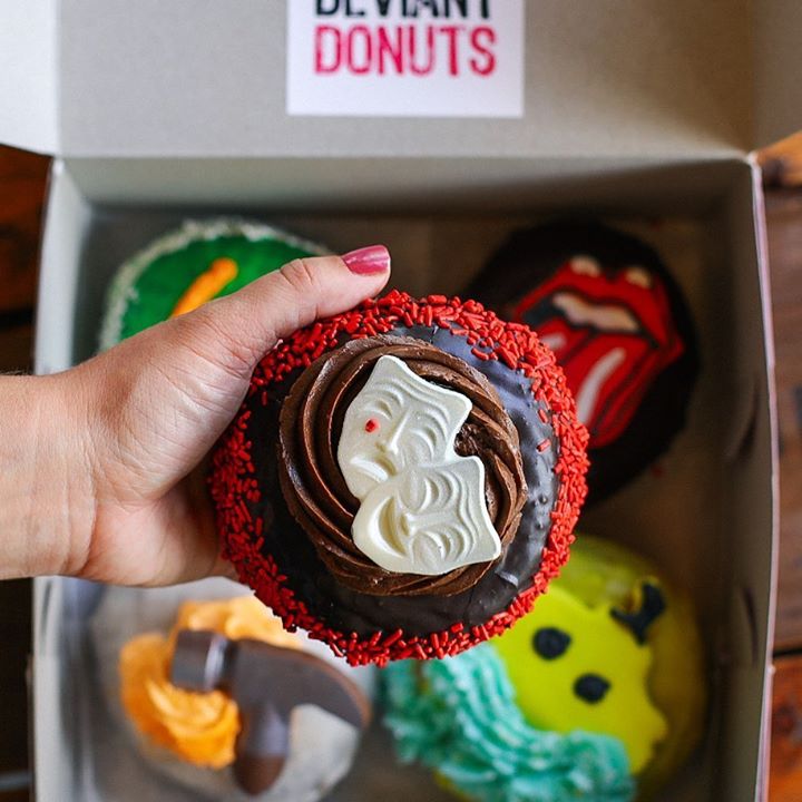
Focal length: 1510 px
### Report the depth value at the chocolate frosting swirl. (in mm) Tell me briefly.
Roughly 368 mm.

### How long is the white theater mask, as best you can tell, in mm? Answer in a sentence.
I'd say 53 mm.

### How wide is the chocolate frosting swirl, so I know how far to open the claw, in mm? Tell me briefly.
Around 62 mm, I'd say.

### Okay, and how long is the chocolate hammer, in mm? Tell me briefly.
About 64 mm, I think.

